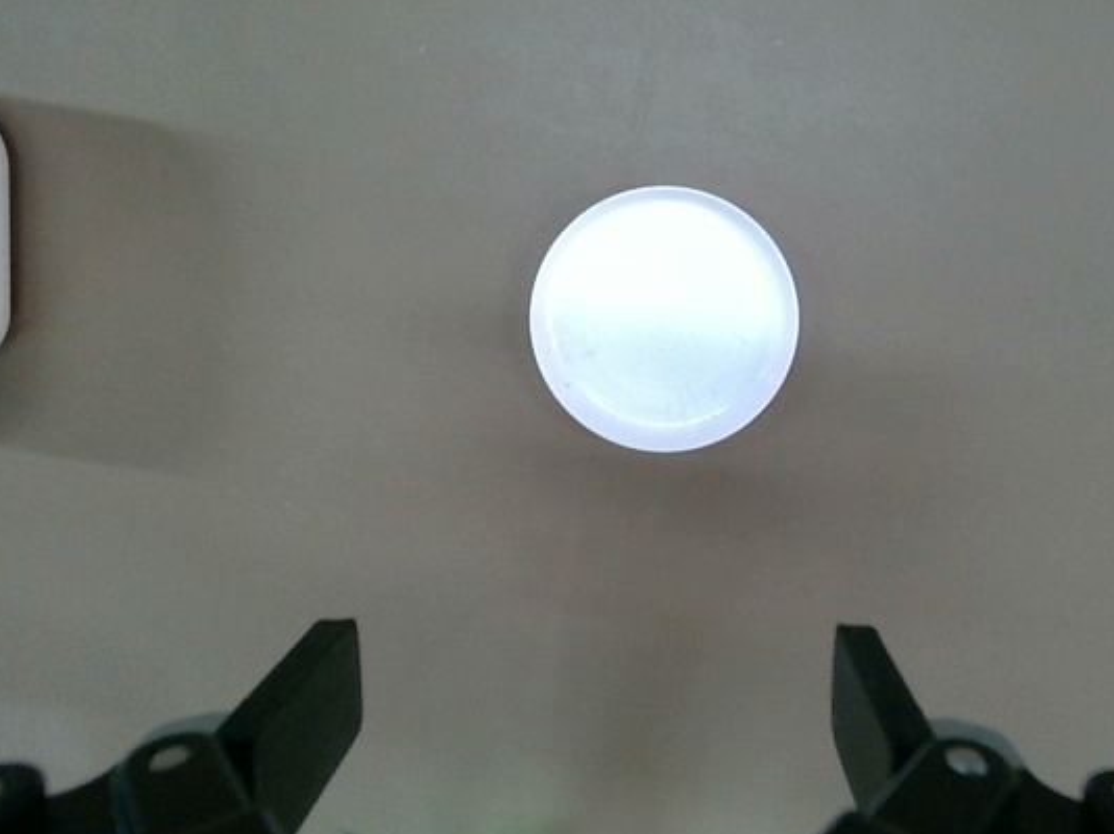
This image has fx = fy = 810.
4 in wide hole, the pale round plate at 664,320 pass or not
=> No
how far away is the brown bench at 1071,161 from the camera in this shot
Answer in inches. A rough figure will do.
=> 21
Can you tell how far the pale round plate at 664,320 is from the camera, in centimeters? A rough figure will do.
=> 57
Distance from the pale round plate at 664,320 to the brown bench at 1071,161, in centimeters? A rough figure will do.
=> 30
